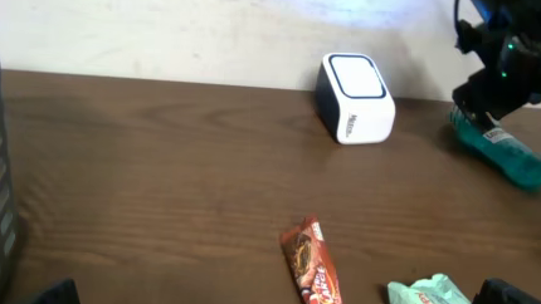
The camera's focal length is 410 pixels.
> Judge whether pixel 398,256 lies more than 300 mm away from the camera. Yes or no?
Yes
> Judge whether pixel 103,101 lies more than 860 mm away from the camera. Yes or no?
No
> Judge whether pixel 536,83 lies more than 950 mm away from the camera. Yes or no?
No
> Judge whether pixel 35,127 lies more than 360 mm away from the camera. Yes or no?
Yes
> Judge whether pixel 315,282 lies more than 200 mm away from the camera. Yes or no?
Yes
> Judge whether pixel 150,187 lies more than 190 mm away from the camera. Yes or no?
Yes
